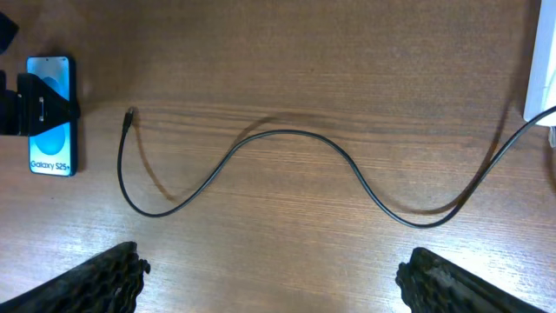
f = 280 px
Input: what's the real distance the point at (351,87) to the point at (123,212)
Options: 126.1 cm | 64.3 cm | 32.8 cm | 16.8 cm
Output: 32.8 cm
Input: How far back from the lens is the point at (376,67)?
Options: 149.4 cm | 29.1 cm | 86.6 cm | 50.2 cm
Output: 29.1 cm
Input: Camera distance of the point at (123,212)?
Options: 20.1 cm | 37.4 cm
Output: 37.4 cm
